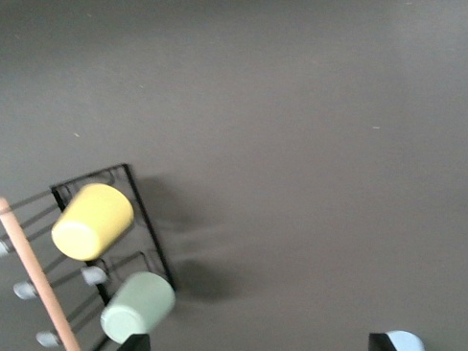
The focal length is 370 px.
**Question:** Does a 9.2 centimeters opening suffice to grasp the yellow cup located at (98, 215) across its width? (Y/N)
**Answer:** Y

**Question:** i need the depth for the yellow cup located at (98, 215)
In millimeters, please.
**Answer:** 466 millimeters

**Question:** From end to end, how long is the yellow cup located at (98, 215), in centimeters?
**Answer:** 11.4 centimeters

